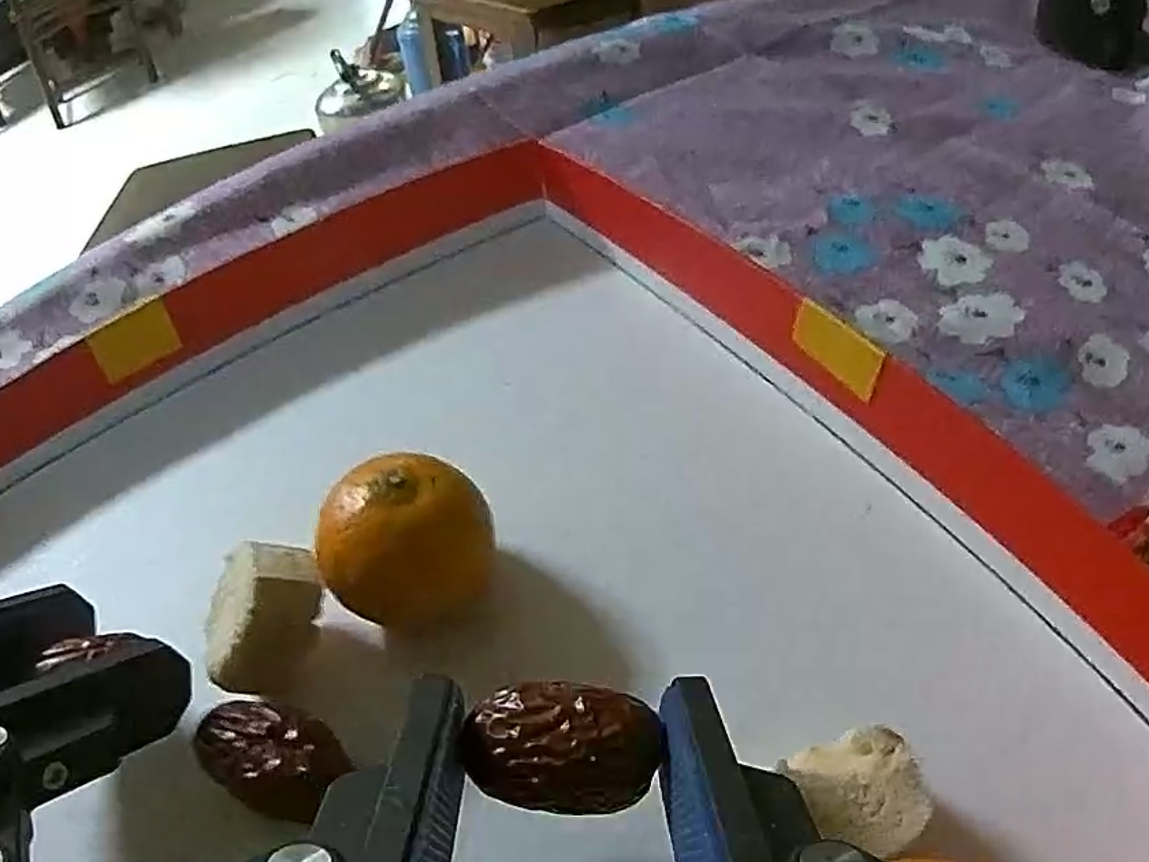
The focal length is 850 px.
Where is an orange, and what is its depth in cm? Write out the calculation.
Position in the image: (405, 528)
Edges: (315, 541), (493, 541)
Size in the image = 493 - 315 = 178 px
True size ~ 3.3 cm
Distance from the camera = focal length * true size / size in the image = 850 * 3.3 / 178 = 15.8 cm
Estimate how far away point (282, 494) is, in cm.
19.4
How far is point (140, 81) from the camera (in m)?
2.523
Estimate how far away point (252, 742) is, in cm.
13.3
